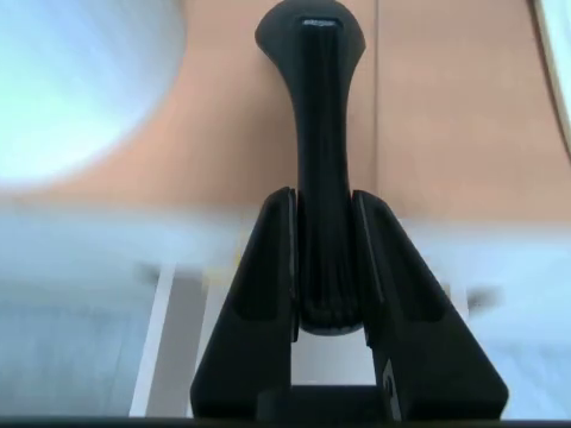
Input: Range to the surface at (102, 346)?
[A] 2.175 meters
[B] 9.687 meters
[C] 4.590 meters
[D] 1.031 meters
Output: D
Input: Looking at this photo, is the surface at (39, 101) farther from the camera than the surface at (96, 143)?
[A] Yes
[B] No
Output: B
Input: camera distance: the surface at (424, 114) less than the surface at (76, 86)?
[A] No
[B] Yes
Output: A
